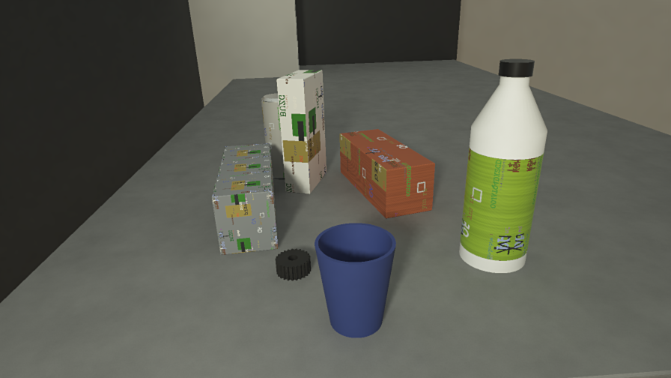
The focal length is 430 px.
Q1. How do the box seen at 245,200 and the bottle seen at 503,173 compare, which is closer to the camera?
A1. bottle

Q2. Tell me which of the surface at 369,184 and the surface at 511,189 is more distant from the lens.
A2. surface at 369,184

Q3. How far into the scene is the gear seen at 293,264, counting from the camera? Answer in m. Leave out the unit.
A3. 0.442

